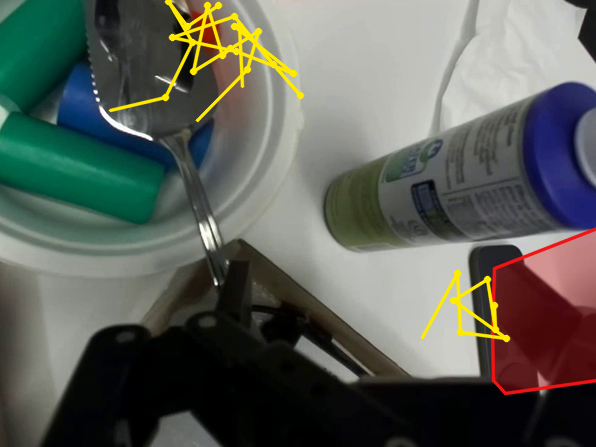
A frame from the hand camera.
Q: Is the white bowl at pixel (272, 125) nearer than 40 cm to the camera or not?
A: Yes
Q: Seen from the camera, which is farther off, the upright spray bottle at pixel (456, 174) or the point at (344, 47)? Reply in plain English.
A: Farther: the point at (344, 47)
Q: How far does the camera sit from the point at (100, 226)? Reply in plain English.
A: Approximately 18.1 cm.
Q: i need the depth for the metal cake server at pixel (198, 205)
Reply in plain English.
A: Roughly 17.1 cm.
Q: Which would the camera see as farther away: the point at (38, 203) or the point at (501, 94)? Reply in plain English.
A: The point at (501, 94) is more distant.
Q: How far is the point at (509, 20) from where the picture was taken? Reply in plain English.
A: About 35.3 cm.
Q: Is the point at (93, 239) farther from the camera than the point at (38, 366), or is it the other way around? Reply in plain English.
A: It's the point at (38, 366).
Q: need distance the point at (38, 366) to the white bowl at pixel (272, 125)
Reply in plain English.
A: Looks like 14.4 cm.
